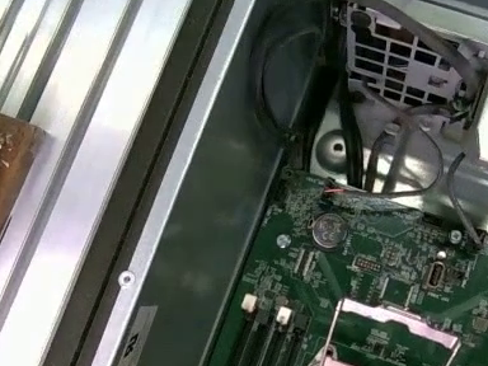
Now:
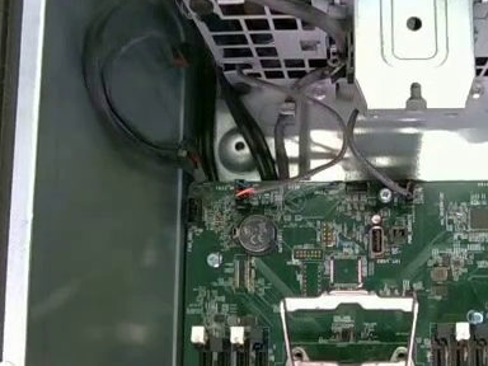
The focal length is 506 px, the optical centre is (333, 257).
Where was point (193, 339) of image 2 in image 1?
[243, 305]
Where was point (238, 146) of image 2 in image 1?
[336, 147]
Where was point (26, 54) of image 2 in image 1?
[230, 24]
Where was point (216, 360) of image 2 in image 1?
[255, 331]
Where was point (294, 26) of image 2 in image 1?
[432, 61]
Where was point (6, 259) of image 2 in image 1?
[158, 188]
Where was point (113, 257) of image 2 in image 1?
[213, 211]
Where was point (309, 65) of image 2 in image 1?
[427, 98]
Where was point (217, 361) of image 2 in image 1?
[256, 332]
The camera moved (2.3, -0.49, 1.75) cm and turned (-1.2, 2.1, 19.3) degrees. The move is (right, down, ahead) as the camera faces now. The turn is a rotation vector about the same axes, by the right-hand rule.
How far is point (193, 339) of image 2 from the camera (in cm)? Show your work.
Same point in image 1: (243, 305)
Lens distortion: small
Corrected for the turn = (243, 305) rotated by (1.2, -2.1, -19.3) degrees = (244, 325)
Shift in x = 244 - 193 = 51 px
Pixels from centre = 244 - 333 = -89 px
Depth = (focal length * move right - pixels from centre * move ahead) / shift = (506 * 2.3 - (-89) * 1.75) / 51 = (1163.8 - (-155.75)) / 51 = 1319.55 / 51 = 25.9 cm
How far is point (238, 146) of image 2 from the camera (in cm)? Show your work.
Same point in image 1: (336, 147)
Lens distortion: small
Corrected for the turn = (336, 147) rotated by (1.2, -2.1, -19.3) degrees = (279, 144)
Shift in x = 279 - 238 = 41 px
Pixels from centre = 279 - 333 = -54 px
Depth = (focal length * move right - pixels from centre * move ahead) / shift = (506 * 2.3 - (-54) * 1.75) / 41 = (1163.8 - (-94.5)) / 41 = 1258.3 / 41 = 30.7 cm
